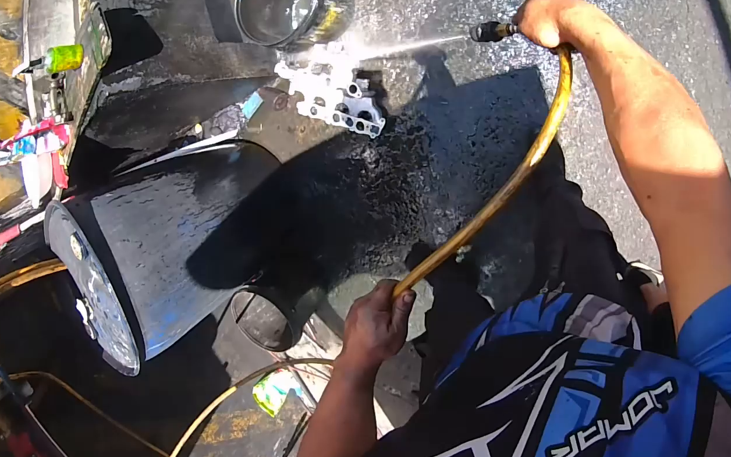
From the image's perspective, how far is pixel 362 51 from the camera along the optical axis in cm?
112.9

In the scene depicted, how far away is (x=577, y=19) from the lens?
0.262 metres

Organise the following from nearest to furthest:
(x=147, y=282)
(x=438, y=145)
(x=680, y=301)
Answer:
(x=680, y=301), (x=147, y=282), (x=438, y=145)

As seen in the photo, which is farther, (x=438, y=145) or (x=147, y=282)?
(x=438, y=145)

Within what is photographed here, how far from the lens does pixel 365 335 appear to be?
0.450 m

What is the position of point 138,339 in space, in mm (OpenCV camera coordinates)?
(-631, 300, 803)

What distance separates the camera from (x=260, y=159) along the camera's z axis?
1.487 metres

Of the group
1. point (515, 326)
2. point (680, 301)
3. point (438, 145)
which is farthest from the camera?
point (438, 145)

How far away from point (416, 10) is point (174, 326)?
1.295 meters

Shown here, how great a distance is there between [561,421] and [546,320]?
315mm

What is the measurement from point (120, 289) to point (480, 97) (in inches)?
47.76

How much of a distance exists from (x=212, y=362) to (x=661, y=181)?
1924 mm

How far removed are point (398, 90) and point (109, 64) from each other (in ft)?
3.130

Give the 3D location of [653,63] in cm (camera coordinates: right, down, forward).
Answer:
(25.6, -15.2, 22.0)

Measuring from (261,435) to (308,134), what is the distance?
1.669m

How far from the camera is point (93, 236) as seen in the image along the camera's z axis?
2.391 ft

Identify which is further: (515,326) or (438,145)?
(438,145)

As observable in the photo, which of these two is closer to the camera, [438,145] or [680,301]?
[680,301]

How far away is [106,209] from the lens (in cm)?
78.5

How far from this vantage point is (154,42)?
2.738ft

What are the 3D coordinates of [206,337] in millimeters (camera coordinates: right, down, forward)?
(-835, 559, 1668)

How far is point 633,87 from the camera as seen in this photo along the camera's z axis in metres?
0.225

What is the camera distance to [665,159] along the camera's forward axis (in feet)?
0.677
